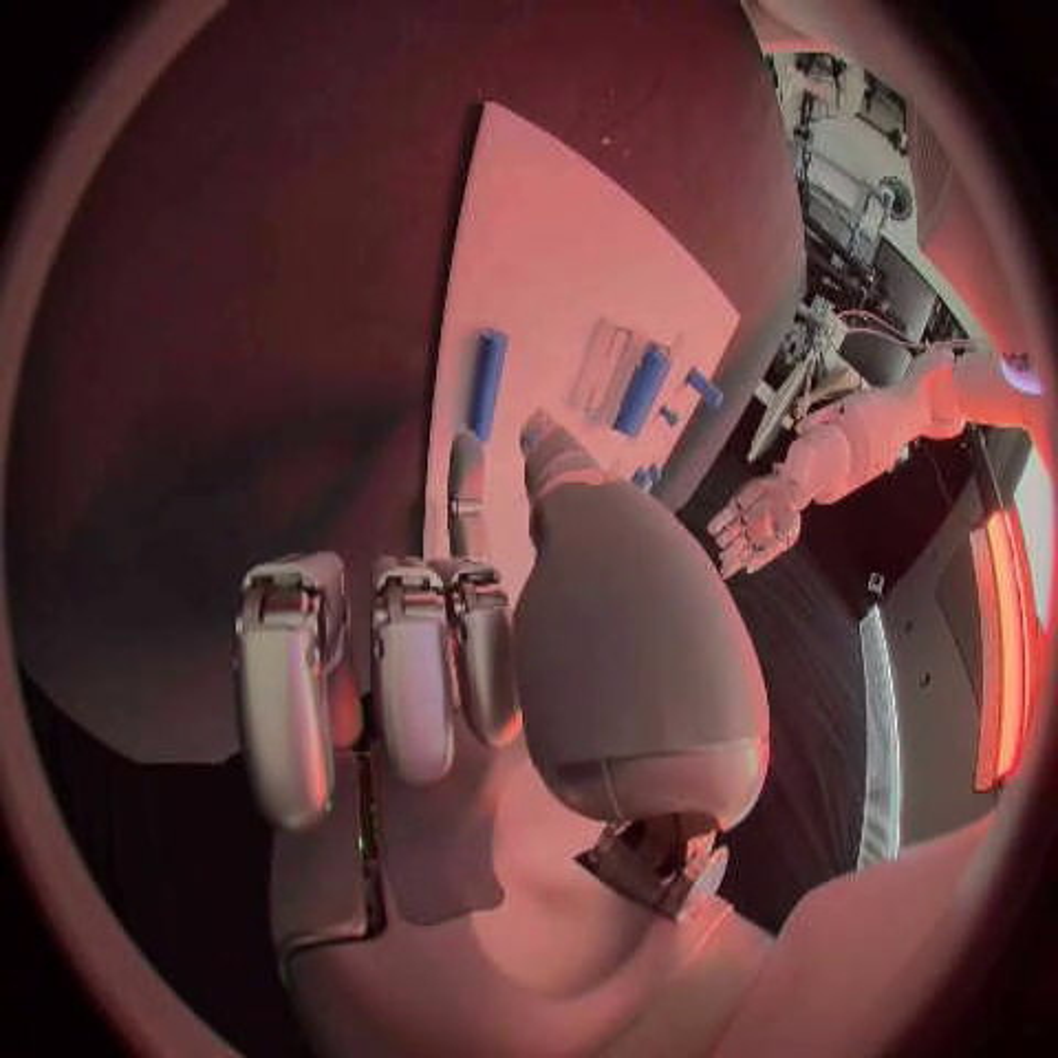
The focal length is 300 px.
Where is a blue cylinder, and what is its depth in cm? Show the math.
Location: (649, 380)
Edge pixels: (624, 430), (662, 348)
Apparent size = √((662 − 624)² + (430 − 348)²) = 90 px
Actual size ≈ 6.1 cm
Depth = focal length × actual size / apparent size = 300 × 6.1 / 90 = 20.3 cm
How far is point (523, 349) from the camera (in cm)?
15.8
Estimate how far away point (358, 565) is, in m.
0.18
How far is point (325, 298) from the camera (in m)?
0.09
